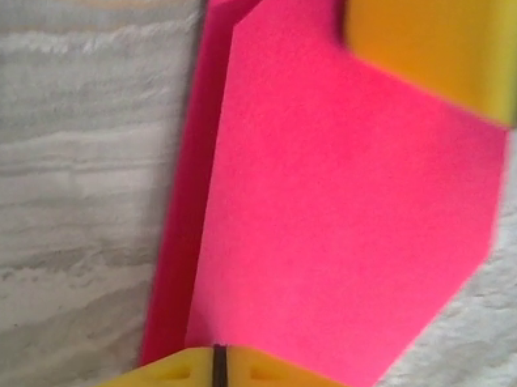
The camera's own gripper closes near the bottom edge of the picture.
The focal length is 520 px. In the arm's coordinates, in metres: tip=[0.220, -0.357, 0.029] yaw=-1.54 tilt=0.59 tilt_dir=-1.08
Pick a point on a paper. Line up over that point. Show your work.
Paper: pixel (331, 220)
Spot straight below the gripper: (186, 345)
Gap right in the picture ≈ 0.037 m
Gap up in the picture ≈ 0.021 m
Picture right, in the arm's axes = (cos(yaw), sin(yaw)) = (cos(-1.54), sin(-1.54)) = (0.031, -1.000)
Picture up, in the arm's axes = (-sin(yaw), cos(yaw)) = (1.000, 0.031)
Move = gap right * picture right + gap up * picture up = 0.037 * (0.031, -1.000) + 0.021 * (1.000, 0.031) = (0.022, -0.036) m
Goal = tip + move = (0.220, -0.357) + (0.022, -0.036) = (0.242, -0.393) m
Length of the move = sqrt(0.022^2 + (-0.036)^2) = 0.042 m
Already lined up (within 0.02 m)? 0.042 >= 0.02, so no
